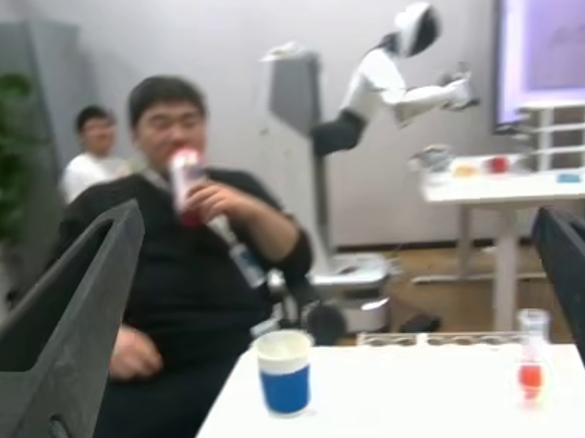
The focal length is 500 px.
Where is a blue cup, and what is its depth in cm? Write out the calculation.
Position in the image: (281, 347)
Edge pixels: (283, 330), (283, 414)
Span in the image = 414 - 330 = 84 px
True span ≈ 10.5 cm
Depth = focal length * true span / span in the image = 500 * 10.5 / 84 = 62.5 cm
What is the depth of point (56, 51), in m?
3.181
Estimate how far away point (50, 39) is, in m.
3.103
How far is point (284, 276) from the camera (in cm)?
126.1
